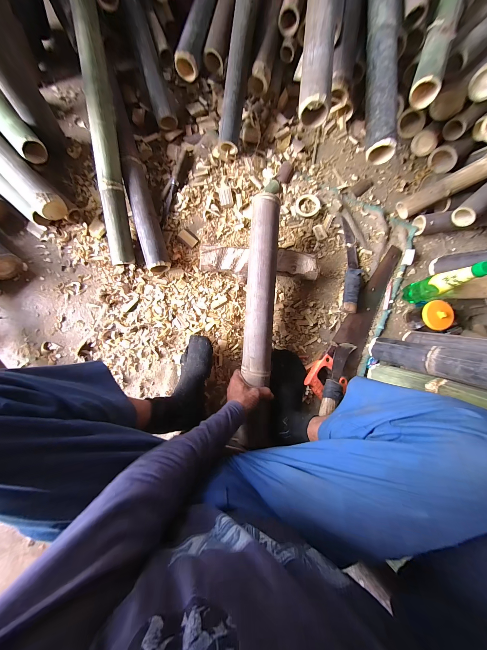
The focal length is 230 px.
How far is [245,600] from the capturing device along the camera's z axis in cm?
16.4

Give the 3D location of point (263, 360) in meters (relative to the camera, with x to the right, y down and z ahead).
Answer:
(0.048, 0.085, 0.554)

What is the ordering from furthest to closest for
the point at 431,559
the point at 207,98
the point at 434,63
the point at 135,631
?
the point at 207,98
the point at 434,63
the point at 431,559
the point at 135,631

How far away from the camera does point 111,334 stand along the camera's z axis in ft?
2.037

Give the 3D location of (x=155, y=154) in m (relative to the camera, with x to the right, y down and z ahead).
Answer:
(-0.261, -0.505, 0.678)

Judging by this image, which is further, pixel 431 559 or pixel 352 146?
pixel 352 146

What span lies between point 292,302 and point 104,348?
1.764ft

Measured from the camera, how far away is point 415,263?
0.700 m

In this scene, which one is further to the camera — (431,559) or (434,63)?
(434,63)

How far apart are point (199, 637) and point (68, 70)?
1305 millimetres

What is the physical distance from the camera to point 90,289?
2.109ft

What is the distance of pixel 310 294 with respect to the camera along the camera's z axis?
676mm

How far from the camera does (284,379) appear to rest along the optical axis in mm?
613

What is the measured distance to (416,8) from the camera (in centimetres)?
54.2

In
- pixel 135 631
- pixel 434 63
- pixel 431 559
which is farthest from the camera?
pixel 434 63

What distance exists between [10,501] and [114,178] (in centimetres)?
66.9

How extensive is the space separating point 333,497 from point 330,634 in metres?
0.142

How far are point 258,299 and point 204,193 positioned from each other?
375 mm

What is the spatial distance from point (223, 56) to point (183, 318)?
0.712 m

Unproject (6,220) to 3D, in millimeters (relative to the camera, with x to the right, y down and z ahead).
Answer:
(-647, -285, 625)

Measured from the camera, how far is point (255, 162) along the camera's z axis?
69.1 centimetres

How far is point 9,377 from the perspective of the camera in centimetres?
30.5

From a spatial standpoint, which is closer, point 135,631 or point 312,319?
point 135,631
